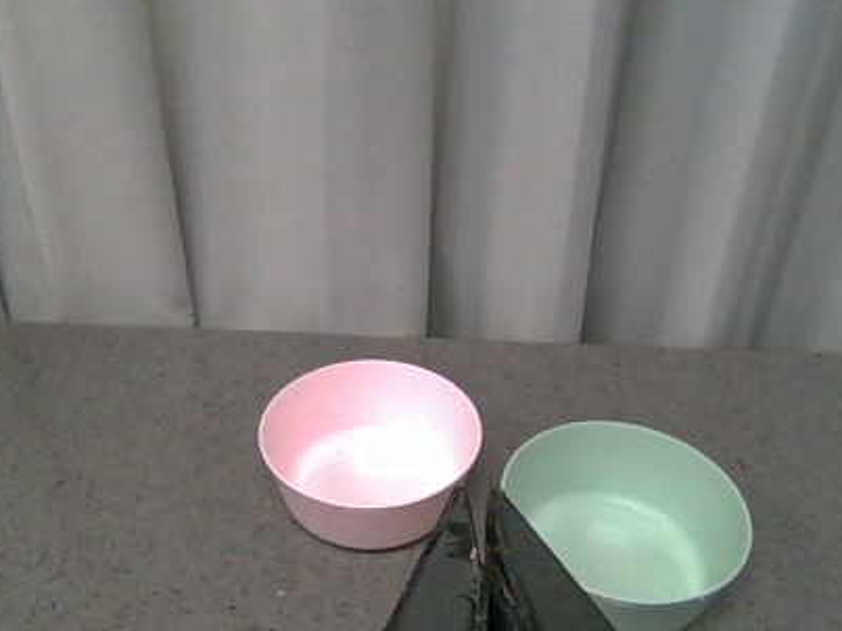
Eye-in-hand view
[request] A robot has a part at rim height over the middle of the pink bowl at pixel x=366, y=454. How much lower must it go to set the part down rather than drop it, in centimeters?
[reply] ~4 cm.
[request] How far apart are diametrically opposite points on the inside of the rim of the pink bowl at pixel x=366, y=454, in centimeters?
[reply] ~12 cm.
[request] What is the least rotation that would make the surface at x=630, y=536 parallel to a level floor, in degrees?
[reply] ~11°.
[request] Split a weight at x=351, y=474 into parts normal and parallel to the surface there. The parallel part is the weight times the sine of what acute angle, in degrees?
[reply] ~5°.
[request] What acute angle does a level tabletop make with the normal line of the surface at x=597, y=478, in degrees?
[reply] ~22°.
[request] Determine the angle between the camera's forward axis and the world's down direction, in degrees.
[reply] ~58°.
